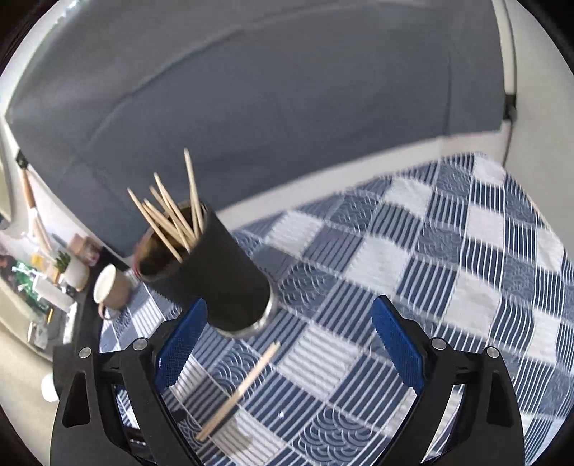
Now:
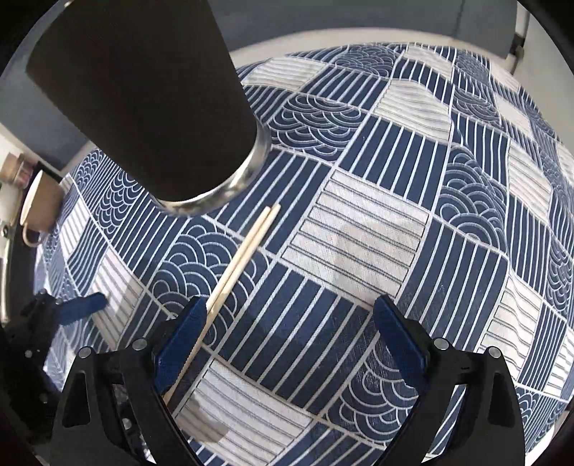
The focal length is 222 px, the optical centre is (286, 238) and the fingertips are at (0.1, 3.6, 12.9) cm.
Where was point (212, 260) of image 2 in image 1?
[245, 364]
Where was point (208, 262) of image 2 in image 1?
[243, 365]
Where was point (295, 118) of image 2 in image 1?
[294, 282]
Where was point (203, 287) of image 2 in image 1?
[240, 377]
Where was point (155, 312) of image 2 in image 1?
[210, 386]
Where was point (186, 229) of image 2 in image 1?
[232, 346]
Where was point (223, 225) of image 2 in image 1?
[251, 347]
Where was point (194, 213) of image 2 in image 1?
[236, 337]
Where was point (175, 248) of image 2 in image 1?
[226, 355]
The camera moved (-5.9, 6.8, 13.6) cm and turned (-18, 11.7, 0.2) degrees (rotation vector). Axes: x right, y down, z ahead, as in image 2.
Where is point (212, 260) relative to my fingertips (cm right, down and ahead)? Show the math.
Match in image 1: (245, 364)
Lens distortion: too large to triangulate
Depth ≈ 14.0 cm
Right of the camera ≈ -4.9 cm
Down from the camera ≈ 1.5 cm
Offset = (right, down, depth) − fingertips = (-4.9, 1.5, 14.0) − (0.1, 3.6, 12.9) = (-5.0, -2.1, 1.1) cm
Is that point where the fingertips would close? no
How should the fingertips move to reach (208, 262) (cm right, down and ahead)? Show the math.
Match in image 1: (243, 365)
Lens distortion: too large to triangulate
Depth ≈ 14.1 cm
Right of the camera ≈ -5.2 cm
Down from the camera ≈ 1.6 cm
Offset = (right, down, depth) − fingertips = (-5.2, 1.6, 14.1) − (0.1, 3.6, 12.9) = (-5.3, -2.0, 1.2) cm
Is that point where the fingertips would close? no
